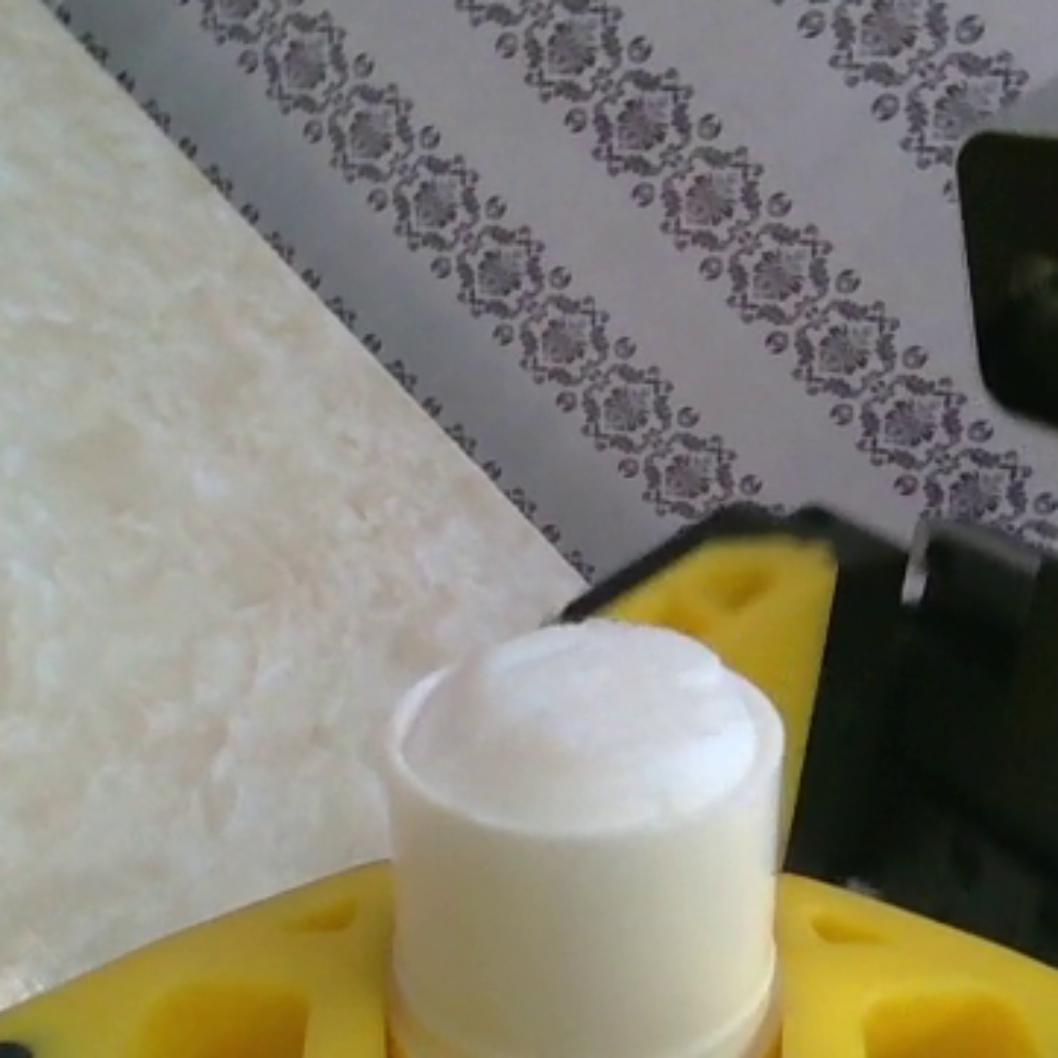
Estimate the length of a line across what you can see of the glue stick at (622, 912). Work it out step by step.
Real size ≈ 2.1 cm
Edge pixels: (397, 912), (772, 912)
Size in the image = 772 - 397 = 375 px
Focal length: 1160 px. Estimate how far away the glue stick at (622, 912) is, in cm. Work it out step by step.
Distance from the camera = focal length × real size / size in the image = 1160 × 2.1 / 375 = 6.5 cm
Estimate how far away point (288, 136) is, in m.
0.75
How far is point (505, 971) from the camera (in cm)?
6.0
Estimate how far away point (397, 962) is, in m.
0.07
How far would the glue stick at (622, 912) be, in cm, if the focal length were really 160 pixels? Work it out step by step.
Distance from the camera = focal length × real size / size in the image = 160 × 2.1 / 375 = 0.9 cm
